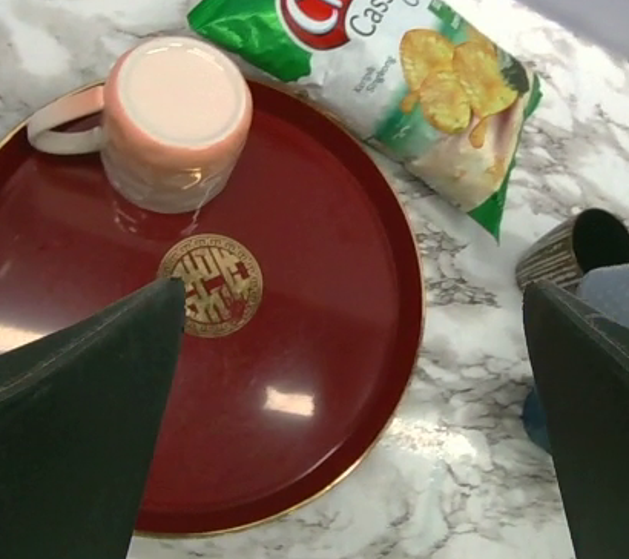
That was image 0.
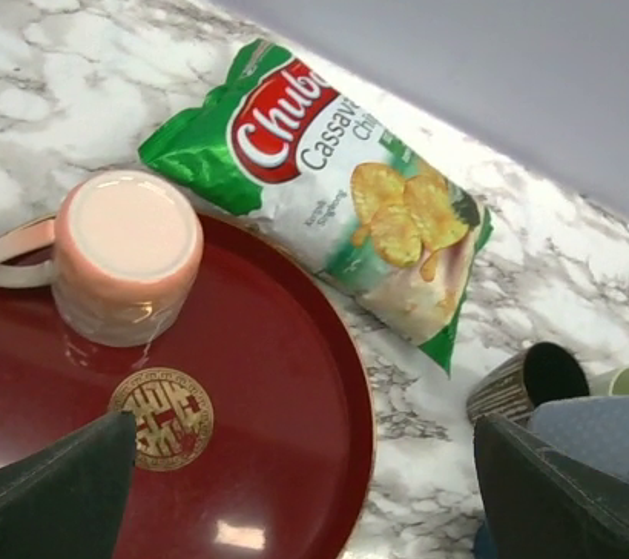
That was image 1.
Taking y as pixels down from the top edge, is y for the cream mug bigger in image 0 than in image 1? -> no
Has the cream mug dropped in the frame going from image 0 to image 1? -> yes
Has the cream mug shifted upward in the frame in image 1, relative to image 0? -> no
